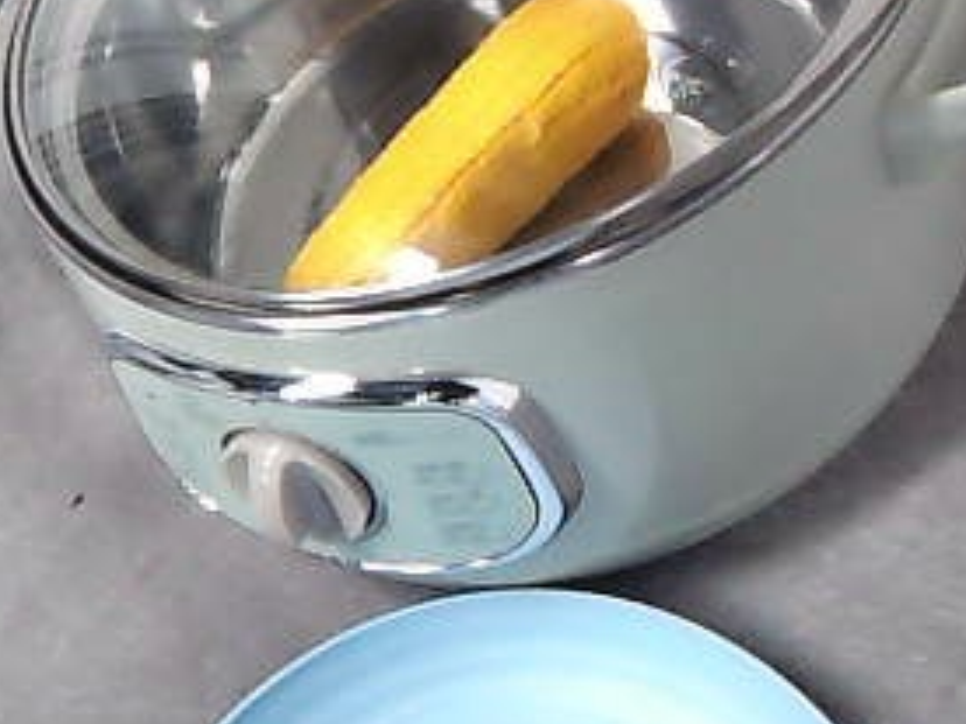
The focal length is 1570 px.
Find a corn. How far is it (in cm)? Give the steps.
Location: (533, 106)
Opposite edges: (422, 112), (528, 218)
Span in pixels = √((528 − 422)² + (218 − 112)²) = 150 px
Real span ≈ 4.1 cm
Distance = focal length × real span / span in pixels = 1570 × 4.1 / 150 = 42.9 cm
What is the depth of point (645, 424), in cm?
36.0
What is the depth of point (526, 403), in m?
0.347
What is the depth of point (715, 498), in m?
0.389
